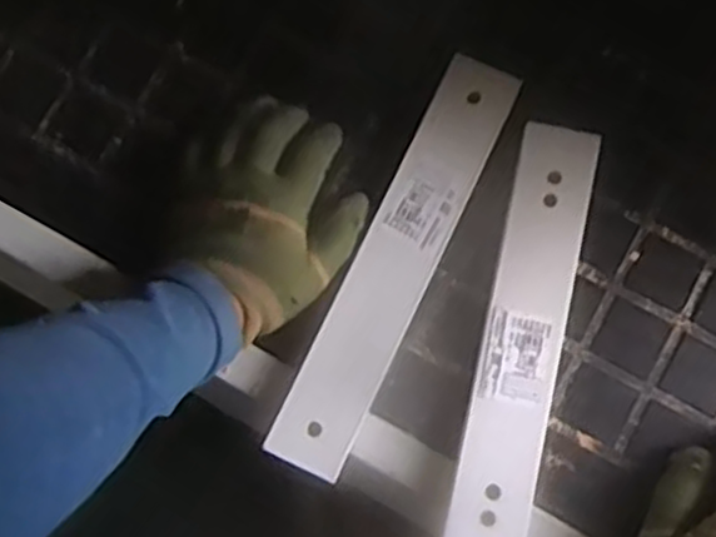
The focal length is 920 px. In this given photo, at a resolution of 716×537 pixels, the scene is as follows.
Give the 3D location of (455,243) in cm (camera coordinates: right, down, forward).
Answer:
(6.6, -1.7, 62.2)

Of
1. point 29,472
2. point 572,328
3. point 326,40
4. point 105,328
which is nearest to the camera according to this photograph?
point 29,472

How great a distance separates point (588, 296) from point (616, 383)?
6.0 cm

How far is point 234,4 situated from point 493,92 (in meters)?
0.199

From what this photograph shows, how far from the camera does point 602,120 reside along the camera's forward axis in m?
0.638

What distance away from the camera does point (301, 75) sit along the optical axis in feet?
2.165

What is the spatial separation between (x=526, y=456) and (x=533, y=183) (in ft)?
0.589

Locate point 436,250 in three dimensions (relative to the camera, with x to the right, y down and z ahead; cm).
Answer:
(5.2, -1.2, 60.6)

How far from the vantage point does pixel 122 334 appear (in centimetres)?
49.1

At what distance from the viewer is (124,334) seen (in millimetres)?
493

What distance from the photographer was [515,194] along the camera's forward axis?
24.12 inches

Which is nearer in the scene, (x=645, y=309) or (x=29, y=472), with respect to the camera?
(x=29, y=472)

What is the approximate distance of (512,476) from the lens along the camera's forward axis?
573mm

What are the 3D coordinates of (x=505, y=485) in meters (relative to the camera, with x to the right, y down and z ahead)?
(0.092, 0.136, 0.573)

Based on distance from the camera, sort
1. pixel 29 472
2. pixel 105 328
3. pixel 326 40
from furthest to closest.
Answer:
pixel 326 40
pixel 105 328
pixel 29 472

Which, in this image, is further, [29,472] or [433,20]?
[433,20]

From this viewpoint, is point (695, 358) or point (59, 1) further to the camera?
point (59, 1)

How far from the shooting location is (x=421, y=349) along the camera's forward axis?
610 millimetres

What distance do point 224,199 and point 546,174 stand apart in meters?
0.214

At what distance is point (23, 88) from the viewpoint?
65.5 centimetres

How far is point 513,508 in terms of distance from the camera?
1.863 feet

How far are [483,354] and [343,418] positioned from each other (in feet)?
0.324

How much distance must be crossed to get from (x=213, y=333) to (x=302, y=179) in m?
0.120
